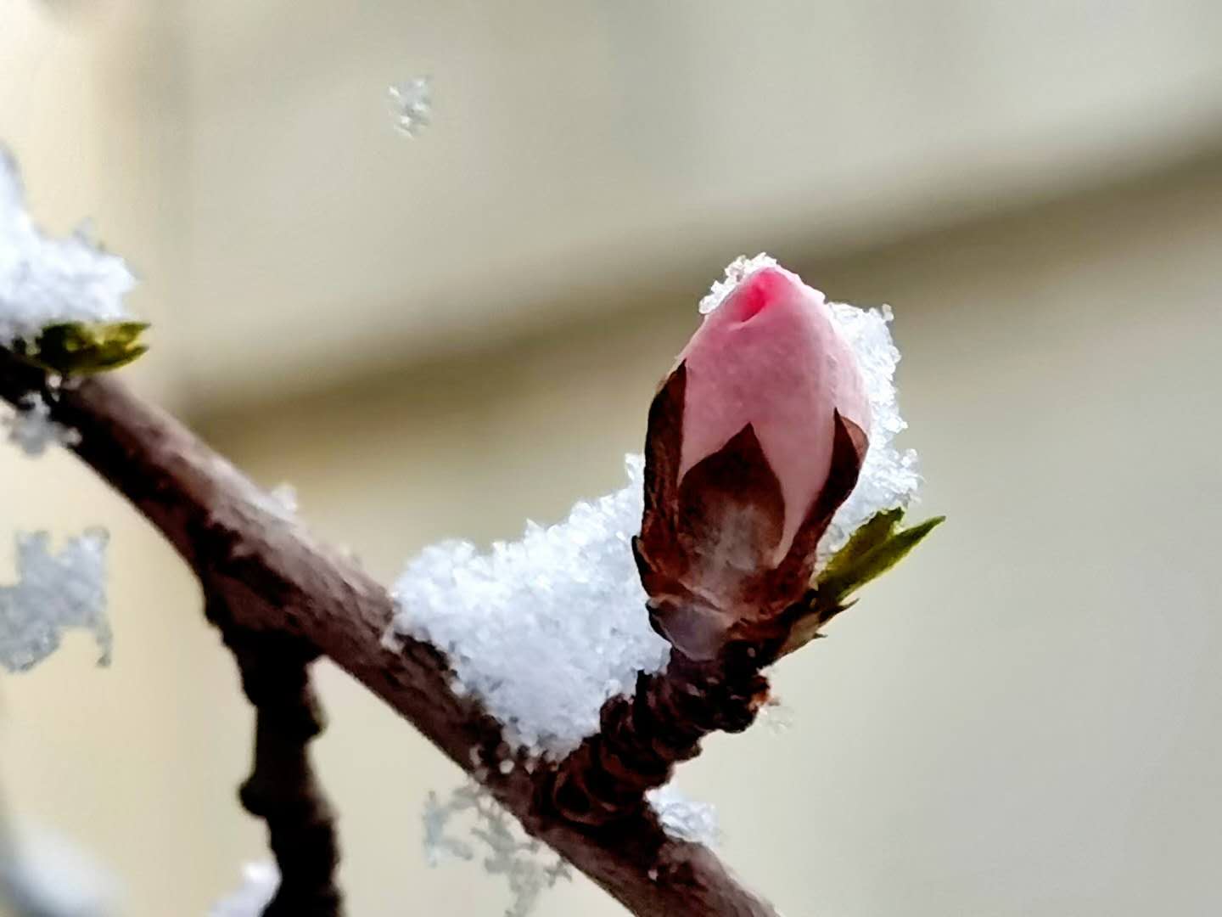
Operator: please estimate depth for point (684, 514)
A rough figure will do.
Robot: roughly 7 centimeters
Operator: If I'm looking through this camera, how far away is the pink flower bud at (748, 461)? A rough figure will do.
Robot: roughly 7 centimeters
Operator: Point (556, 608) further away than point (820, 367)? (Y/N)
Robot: Y
